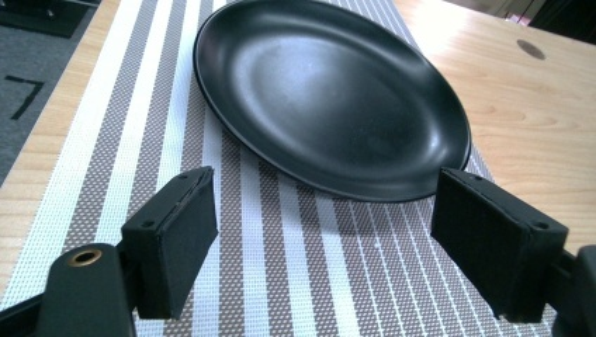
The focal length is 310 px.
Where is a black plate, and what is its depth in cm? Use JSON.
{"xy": [329, 97], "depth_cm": 24.7}
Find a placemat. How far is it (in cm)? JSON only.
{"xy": [328, 266], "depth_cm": 16.5}
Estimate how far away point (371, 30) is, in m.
0.28
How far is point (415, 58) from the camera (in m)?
0.27
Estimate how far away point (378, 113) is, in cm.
24.9
